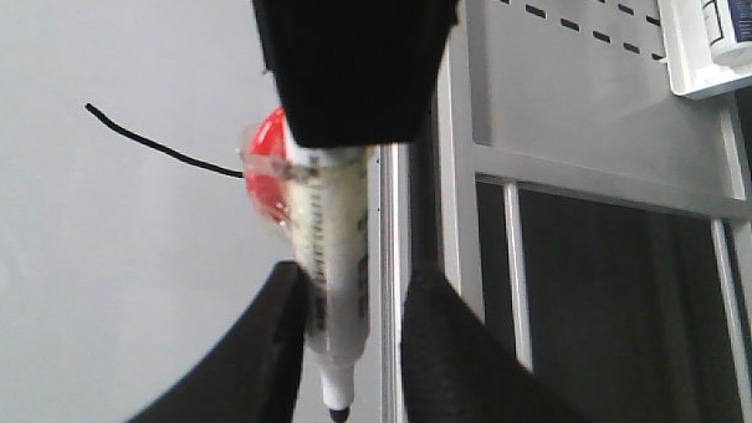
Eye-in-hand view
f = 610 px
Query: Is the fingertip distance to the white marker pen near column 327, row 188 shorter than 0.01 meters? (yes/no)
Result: No
